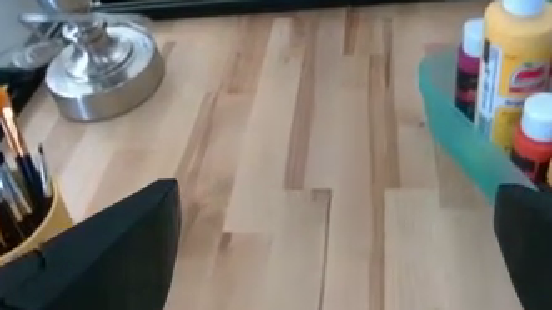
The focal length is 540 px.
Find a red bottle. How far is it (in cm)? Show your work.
Location: (536, 145)
Edges: (526, 174), (551, 93)
Span in the image = √((551 − 526)² + (174 − 93)²) = 85 px
True span ≈ 5.8 cm
Distance = focal length × true span / span in the image = 540 × 5.8 / 85 = 36.8 cm
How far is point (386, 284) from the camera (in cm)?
38.8
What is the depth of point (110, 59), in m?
0.580
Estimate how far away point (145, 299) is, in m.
0.089
